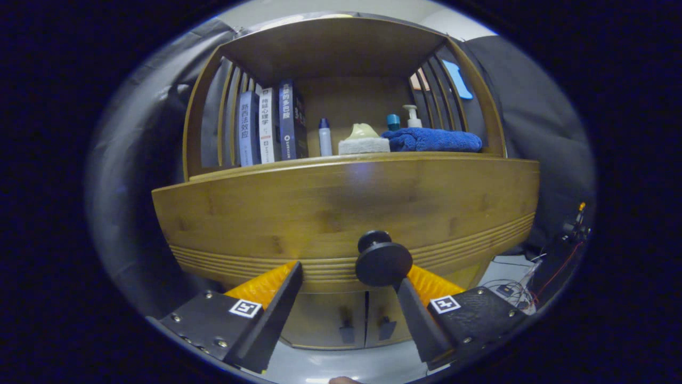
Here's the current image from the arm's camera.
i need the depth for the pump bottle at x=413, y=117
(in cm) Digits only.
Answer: 44.4
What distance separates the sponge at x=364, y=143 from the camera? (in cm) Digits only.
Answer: 22.4
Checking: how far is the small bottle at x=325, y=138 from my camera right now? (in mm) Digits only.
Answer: 444
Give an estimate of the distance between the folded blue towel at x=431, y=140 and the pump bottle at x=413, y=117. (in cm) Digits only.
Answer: 27.0
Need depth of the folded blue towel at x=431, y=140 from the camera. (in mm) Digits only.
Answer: 244
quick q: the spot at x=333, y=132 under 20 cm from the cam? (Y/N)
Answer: N
